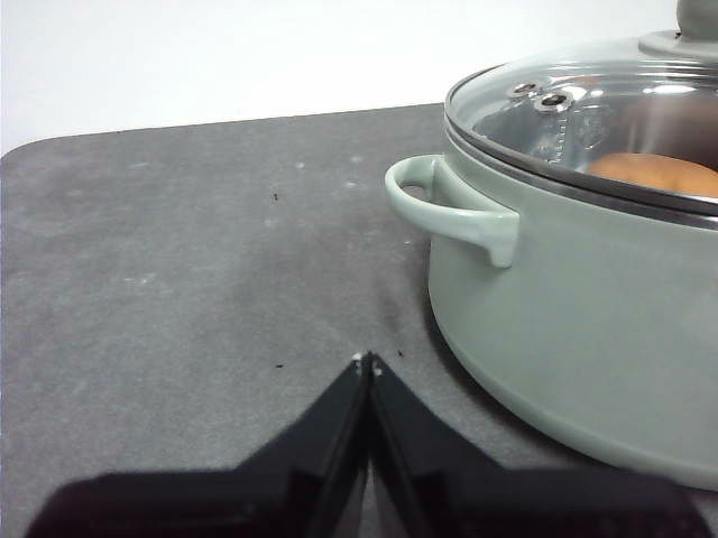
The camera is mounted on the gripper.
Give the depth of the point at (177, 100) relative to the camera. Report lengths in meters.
Around 0.713 m.
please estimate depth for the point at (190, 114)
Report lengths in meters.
Around 0.726 m.
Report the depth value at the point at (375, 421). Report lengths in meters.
Around 0.106 m.
